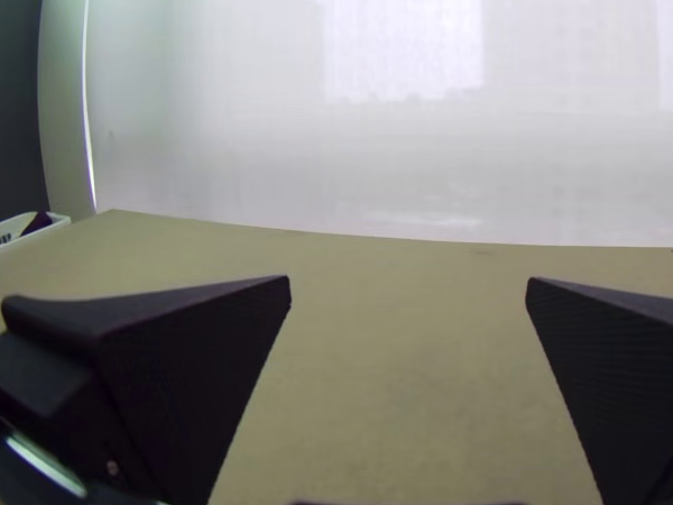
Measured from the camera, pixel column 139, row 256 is 57.5 centimetres away.
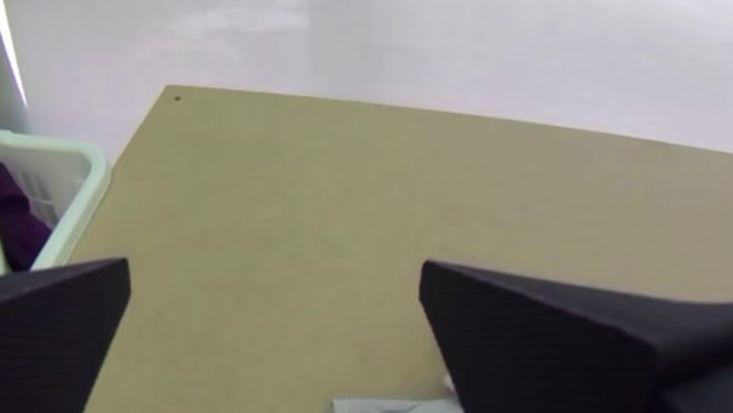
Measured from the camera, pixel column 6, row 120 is 77.4 centimetres away.
